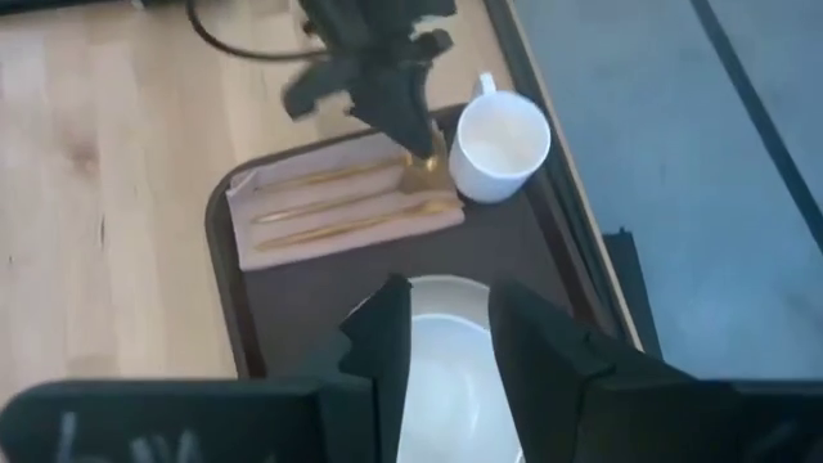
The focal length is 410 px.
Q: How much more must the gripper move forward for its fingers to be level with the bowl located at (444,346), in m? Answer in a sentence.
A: Along the tool axis, the bowl located at (444,346) sits beyond the tool tip by 0.217m.
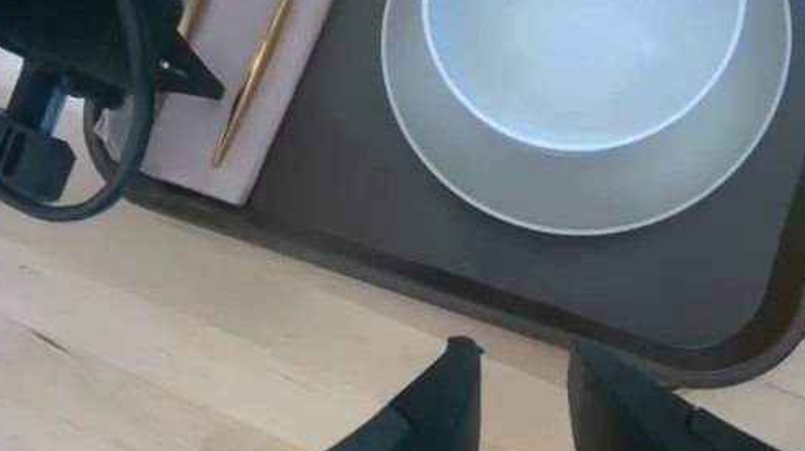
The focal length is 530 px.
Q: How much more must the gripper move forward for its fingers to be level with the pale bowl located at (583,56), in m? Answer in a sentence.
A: Along the tool axis, the pale bowl located at (583,56) sits beyond the tool tip by 0.234m.
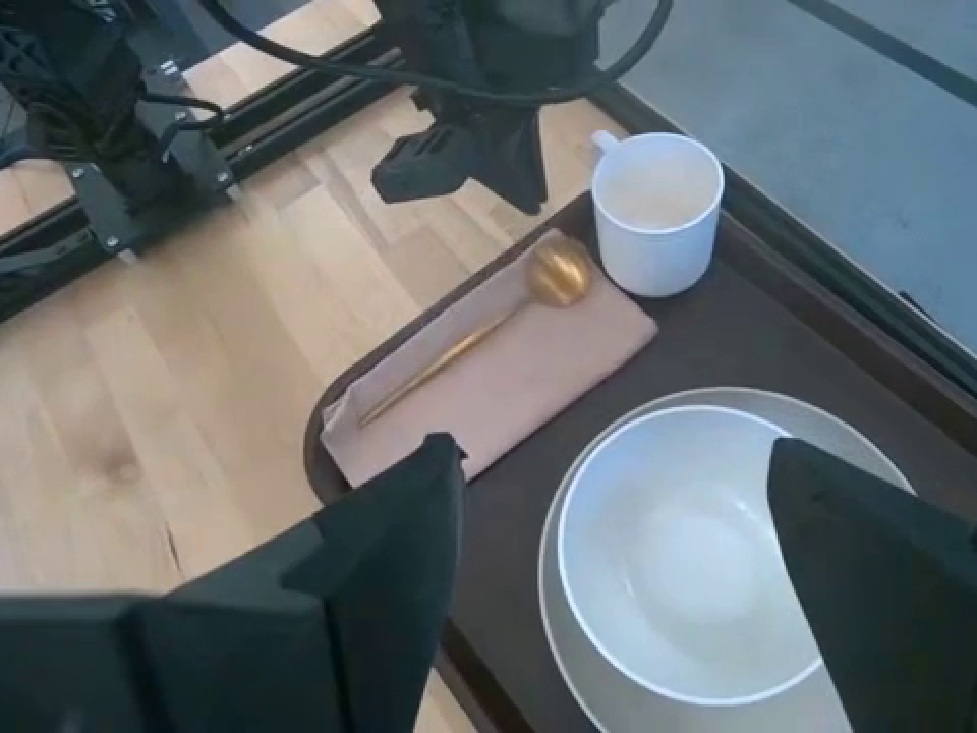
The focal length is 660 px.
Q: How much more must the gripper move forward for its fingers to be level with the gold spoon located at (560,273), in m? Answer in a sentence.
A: Along the tool axis, the gold spoon located at (560,273) sits beyond the tool tip by 0.397m.
